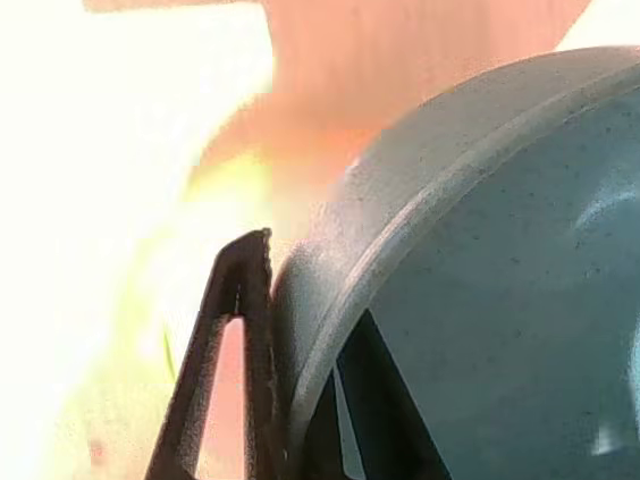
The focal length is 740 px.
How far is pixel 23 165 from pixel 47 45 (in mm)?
39

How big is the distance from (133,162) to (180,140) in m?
0.02

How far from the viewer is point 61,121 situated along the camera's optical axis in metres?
0.23

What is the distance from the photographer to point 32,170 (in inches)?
9.27

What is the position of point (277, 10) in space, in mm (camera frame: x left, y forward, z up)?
(15, 248, 75)

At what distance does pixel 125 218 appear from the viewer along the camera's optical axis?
0.26m

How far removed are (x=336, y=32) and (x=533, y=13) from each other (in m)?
0.07

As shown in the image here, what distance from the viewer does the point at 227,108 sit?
254 millimetres

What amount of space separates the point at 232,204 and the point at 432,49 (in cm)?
8.9

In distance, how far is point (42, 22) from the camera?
0.723ft

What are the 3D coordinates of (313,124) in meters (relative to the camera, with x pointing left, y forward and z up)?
(0.003, 0.268, 0.041)

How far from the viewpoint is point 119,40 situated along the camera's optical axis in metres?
0.23

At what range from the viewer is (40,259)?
0.25m

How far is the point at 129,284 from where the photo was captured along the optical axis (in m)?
0.26

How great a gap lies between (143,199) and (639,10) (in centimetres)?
19.3

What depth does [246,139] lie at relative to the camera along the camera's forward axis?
0.26m

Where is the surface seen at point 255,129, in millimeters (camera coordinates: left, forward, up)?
(23, 261, 38)

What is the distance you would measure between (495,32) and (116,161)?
5.58 inches
